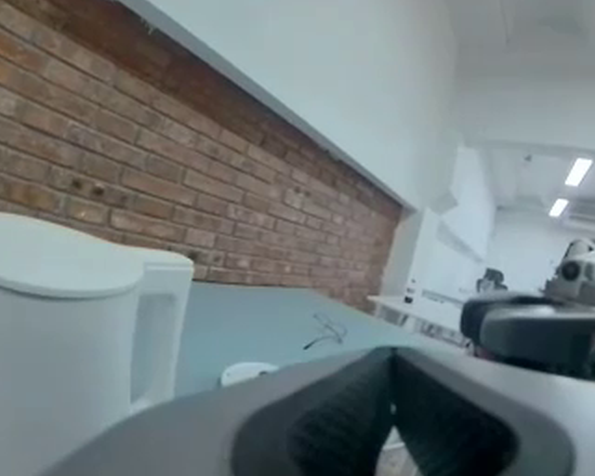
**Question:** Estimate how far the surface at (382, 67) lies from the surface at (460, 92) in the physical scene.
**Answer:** Somewhere around 1.14 meters.

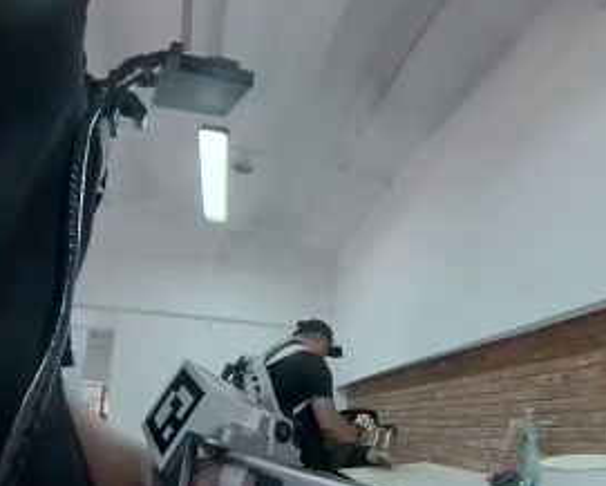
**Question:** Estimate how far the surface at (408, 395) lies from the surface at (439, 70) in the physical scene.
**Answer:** Somewhere around 2.26 meters.

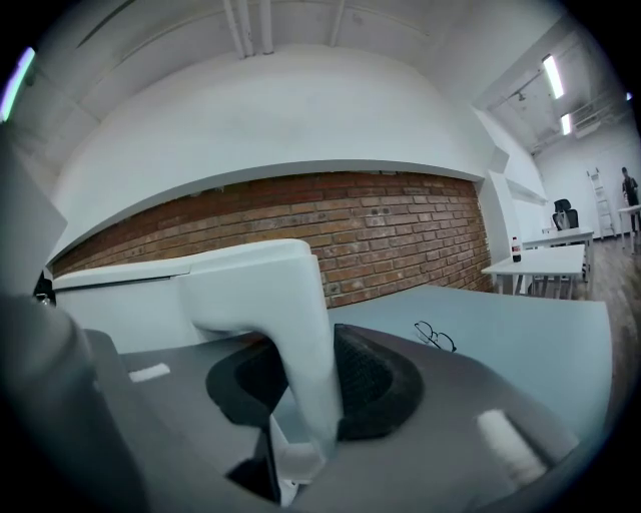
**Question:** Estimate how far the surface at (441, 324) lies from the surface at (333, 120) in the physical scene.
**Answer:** Somewhere around 0.99 meters.

